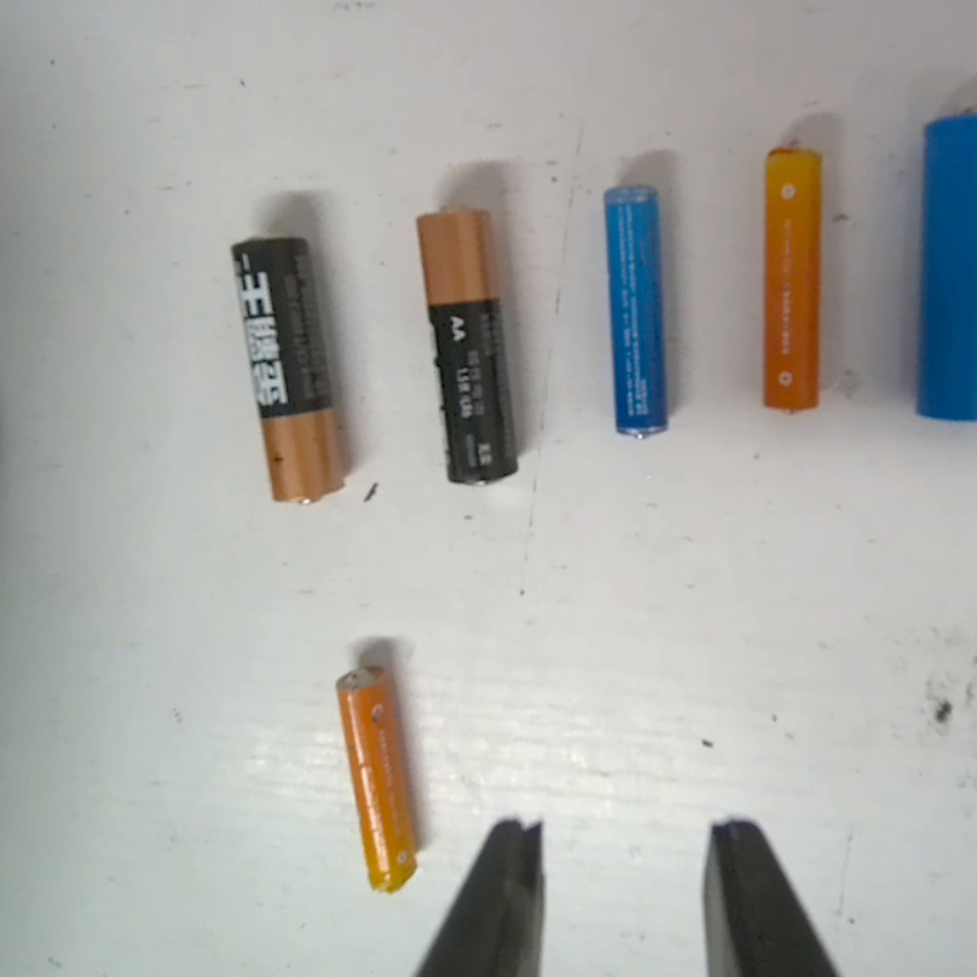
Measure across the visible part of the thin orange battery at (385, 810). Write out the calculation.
True size ≈ 4.6 cm
Endpoints: (362, 668), (398, 889)
Size in the image = √((398 - 362)² + (889 - 668)²) = 224 px
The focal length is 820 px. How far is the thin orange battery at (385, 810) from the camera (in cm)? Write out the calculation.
Distance = focal length · true size / size in the image = 820 · 4.6 / 224 = 16.8 cm
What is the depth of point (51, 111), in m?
0.169
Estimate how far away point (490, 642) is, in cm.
17.2
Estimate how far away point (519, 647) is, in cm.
17.1
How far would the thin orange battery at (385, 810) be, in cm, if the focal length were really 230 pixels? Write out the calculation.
Distance = focal length · true size / size in the image = 230 · 4.6 / 224 = 4.7 cm
